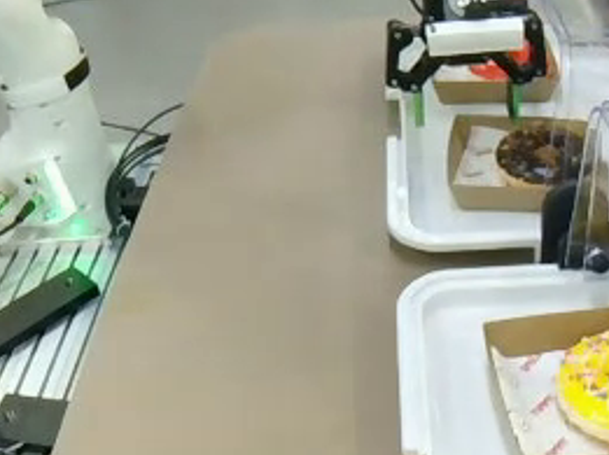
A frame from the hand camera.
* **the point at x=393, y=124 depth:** 0.901 meters.
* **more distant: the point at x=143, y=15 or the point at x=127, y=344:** The point at x=143, y=15.
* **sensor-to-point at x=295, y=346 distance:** 0.641 meters.
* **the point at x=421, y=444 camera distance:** 0.512 meters.
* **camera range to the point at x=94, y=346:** 0.670 meters.
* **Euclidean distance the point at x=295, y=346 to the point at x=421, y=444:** 0.158 meters.
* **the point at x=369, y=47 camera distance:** 1.074 meters.
